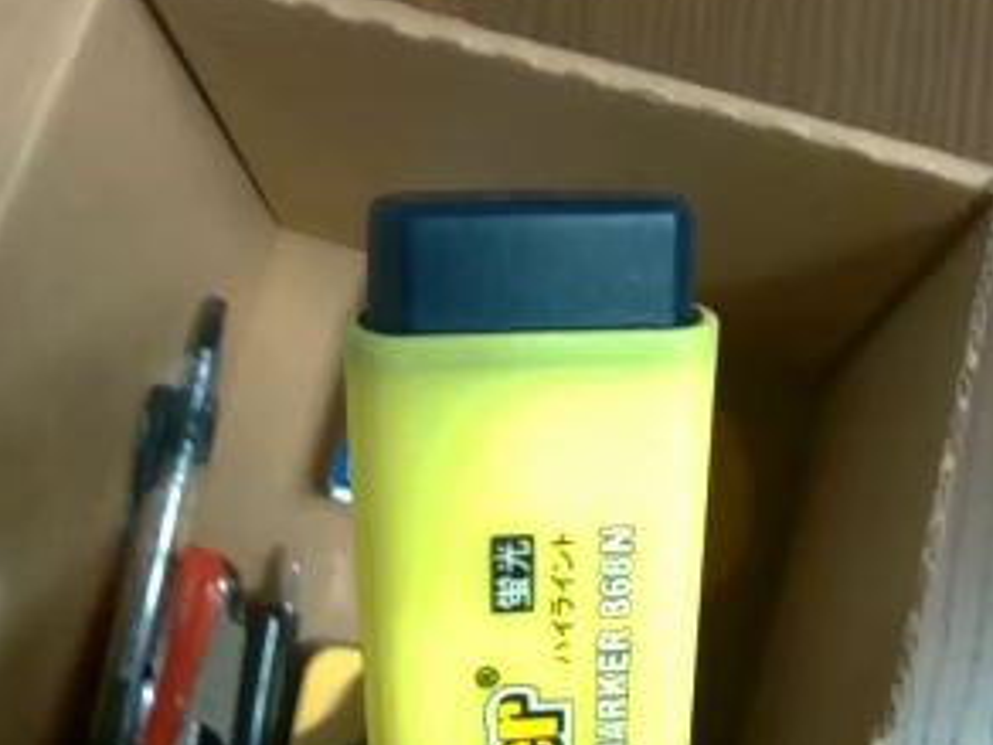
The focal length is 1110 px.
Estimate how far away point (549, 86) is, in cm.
16.2
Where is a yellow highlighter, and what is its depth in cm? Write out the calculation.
Pixel: (528, 348)
Endpoints: (362, 631), (692, 631)
Apparent size = 692 − 362 = 330 px
Physical size ≈ 2.3 cm
Distance from the camera = focal length × physical size ÷ apparent size = 1110 × 2.3 ÷ 330 = 7.7 cm
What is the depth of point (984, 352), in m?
0.251
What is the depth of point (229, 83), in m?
0.188
